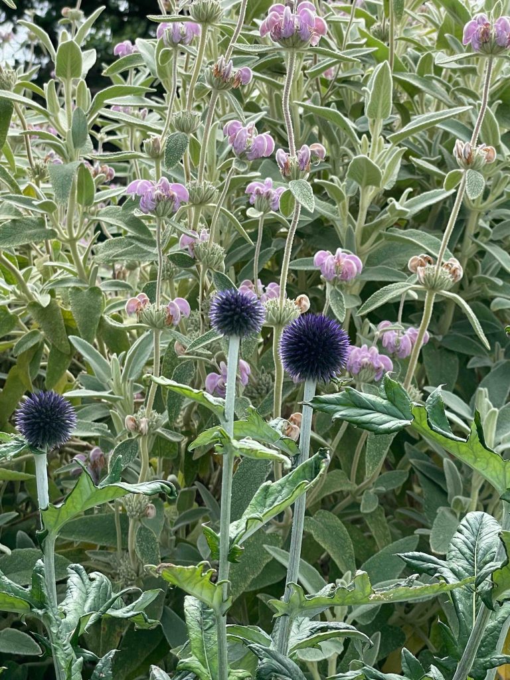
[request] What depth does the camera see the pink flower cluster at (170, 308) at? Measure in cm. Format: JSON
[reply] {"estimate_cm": 108.8}
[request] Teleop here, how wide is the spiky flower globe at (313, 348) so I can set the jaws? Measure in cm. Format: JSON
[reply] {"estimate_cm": 4.3}
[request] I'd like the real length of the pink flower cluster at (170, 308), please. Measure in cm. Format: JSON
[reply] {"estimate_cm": 5.7}
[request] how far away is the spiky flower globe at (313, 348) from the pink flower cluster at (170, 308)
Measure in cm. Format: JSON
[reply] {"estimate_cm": 33.5}
